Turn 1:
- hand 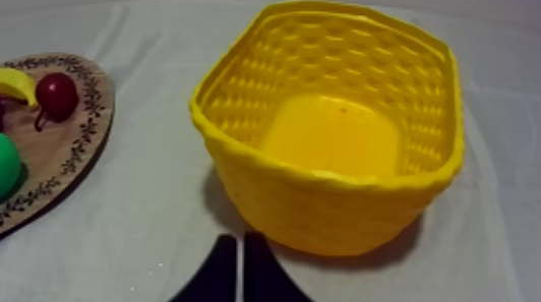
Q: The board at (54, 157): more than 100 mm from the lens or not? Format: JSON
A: {"result": true}
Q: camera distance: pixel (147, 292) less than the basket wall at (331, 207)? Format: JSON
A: {"result": false}
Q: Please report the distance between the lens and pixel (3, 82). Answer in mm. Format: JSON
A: {"result_mm": 380}
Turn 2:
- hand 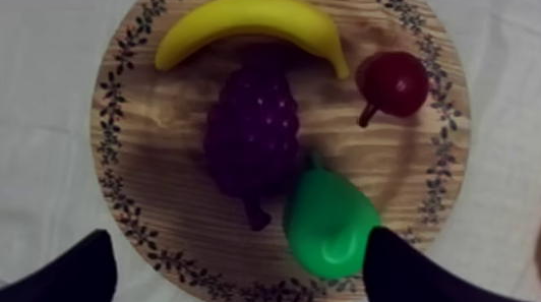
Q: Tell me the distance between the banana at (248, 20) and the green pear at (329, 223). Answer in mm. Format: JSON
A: {"result_mm": 144}
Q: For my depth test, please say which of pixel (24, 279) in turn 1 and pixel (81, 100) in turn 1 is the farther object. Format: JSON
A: {"result": "pixel (81, 100) in turn 1"}
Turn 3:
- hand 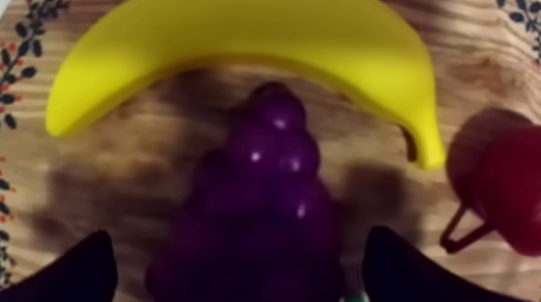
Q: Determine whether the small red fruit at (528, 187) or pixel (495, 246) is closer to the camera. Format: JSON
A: {"result": "small red fruit at (528, 187)"}
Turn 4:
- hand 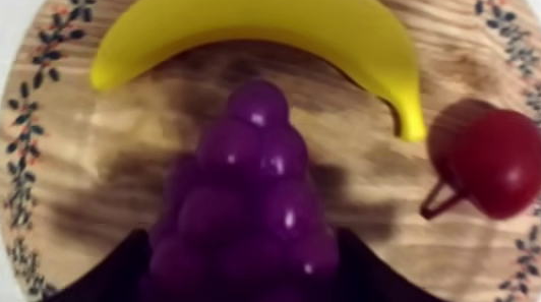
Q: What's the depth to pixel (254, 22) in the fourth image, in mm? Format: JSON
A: {"result_mm": 137}
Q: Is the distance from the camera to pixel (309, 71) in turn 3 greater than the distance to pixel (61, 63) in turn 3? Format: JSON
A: {"result": false}
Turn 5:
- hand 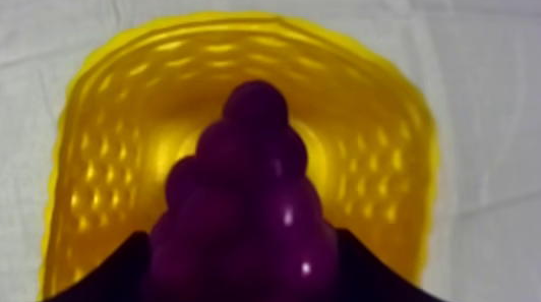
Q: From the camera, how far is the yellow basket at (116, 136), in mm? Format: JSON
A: {"result_mm": 213}
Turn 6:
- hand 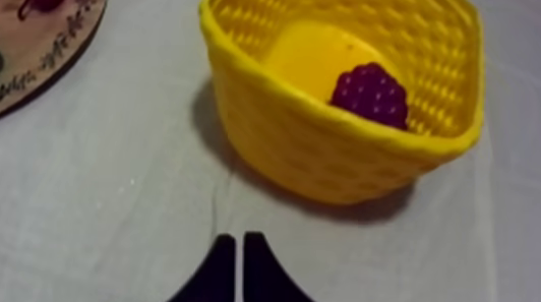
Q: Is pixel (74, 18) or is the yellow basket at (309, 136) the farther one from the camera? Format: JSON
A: {"result": "pixel (74, 18)"}
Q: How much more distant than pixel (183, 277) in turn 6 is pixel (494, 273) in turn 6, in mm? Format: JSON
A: {"result_mm": 41}
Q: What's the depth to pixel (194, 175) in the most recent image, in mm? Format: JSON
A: {"result_mm": 271}
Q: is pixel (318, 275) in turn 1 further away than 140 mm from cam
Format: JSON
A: {"result": true}
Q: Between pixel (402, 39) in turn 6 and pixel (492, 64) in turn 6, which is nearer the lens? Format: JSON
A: {"result": "pixel (402, 39) in turn 6"}
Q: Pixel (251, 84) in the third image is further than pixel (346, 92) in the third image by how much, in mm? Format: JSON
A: {"result_mm": 20}
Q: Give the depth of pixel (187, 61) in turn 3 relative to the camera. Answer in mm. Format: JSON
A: {"result_mm": 110}
